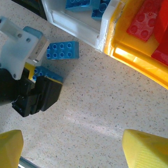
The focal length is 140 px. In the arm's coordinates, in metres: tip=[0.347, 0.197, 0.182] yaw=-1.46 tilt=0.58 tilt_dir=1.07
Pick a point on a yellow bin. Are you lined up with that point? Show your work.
Yellow bin: pixel (139, 57)
Going straight down, the gripper lands at: (117, 93)
Error right in the picture: about 0.034 m
Error up in the picture: about 0.057 m
Picture right, in the arm's axes = (cos(yaw), sin(yaw)) = (cos(-1.46), sin(-1.46)) = (0.111, -0.994)
Picture up, in the arm's axes = (-sin(yaw), cos(yaw)) = (0.994, 0.111)
Move = error right * picture right + error up * picture up = 0.034 * (0.111, -0.994) + 0.057 * (0.994, 0.111) = (0.060, -0.027) m
New position = tip + move = (0.347, 0.197) + (0.060, -0.027) = (0.407, 0.170) m
Length of the move = sqrt(0.060^2 + (-0.027)^2) = 0.066 m
Lined up (within 0.02 m)? 0.066 >= 0.02, so no
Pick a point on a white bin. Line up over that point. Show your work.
White bin: pixel (76, 22)
Going straight down, the gripper lands at: (117, 93)
Error right in the picture: about -0.057 m
Error up in the picture: about 0.114 m
Picture right, in the arm's axes = (cos(yaw), sin(yaw)) = (cos(-1.46), sin(-1.46)) = (0.111, -0.994)
Picture up, in the arm's axes = (-sin(yaw), cos(yaw)) = (0.994, 0.111)
Move = error right * picture right + error up * picture up = -0.057 * (0.111, -0.994) + 0.114 * (0.994, 0.111) = (0.107, 0.069) m
New position = tip + move = (0.347, 0.197) + (0.107, 0.069) = (0.454, 0.266) m
Length of the move = sqrt(0.107^2 + 0.069^2) = 0.127 m
Lined up to begin with (within 0.02 m)? 0.127 >= 0.02, so no
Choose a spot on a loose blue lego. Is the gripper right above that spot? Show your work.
Loose blue lego: pixel (63, 50)
Going straight down, the gripper lands at: (117, 93)
Error right in the picture: about -0.097 m
Error up in the picture: about 0.077 m
Picture right, in the arm's axes = (cos(yaw), sin(yaw)) = (cos(-1.46), sin(-1.46)) = (0.111, -0.994)
Picture up, in the arm's axes = (-sin(yaw), cos(yaw)) = (0.994, 0.111)
Move = error right * picture right + error up * picture up = -0.097 * (0.111, -0.994) + 0.077 * (0.994, 0.111) = (0.066, 0.105) m
New position = tip + move = (0.347, 0.197) + (0.066, 0.105) = (0.413, 0.302) m
Length of the move = sqrt(0.066^2 + 0.105^2) = 0.124 m
Lined up (within 0.02 m)? 0.124 >= 0.02, so no
